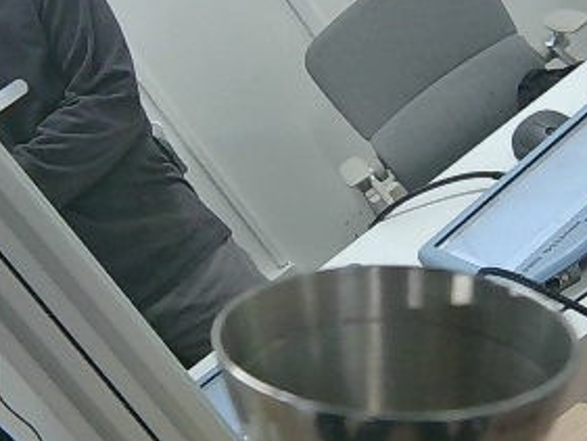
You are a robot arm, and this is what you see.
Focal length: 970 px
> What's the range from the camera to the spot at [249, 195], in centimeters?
249.3 cm
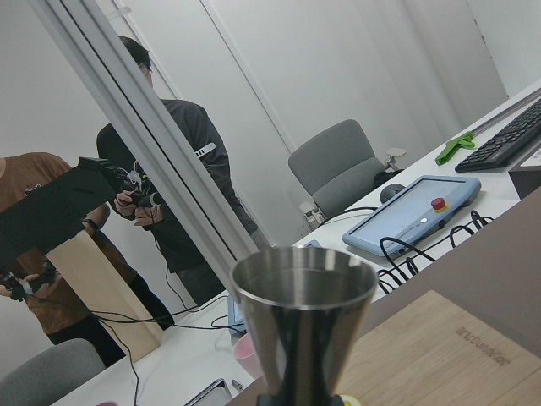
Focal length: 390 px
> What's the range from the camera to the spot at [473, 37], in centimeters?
198.6 cm
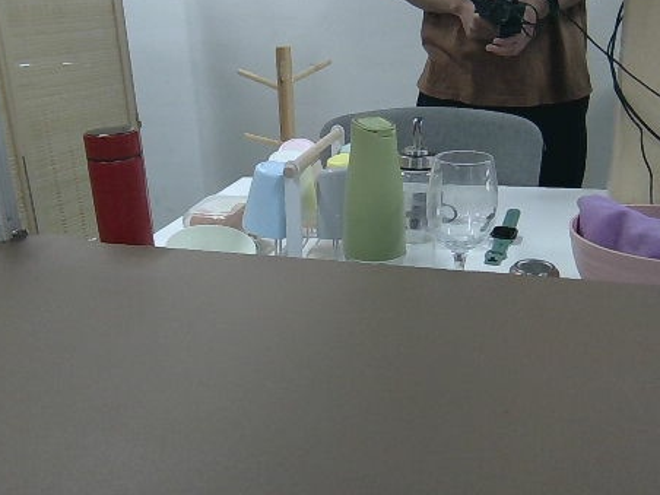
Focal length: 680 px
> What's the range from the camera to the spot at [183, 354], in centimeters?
53.2 cm
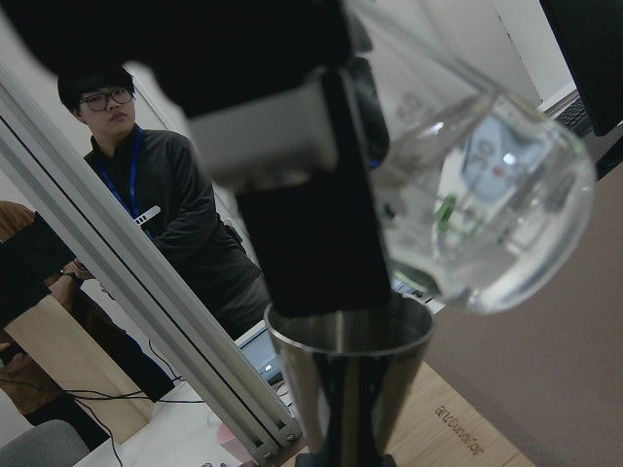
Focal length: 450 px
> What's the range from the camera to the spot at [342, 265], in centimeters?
10.4 cm
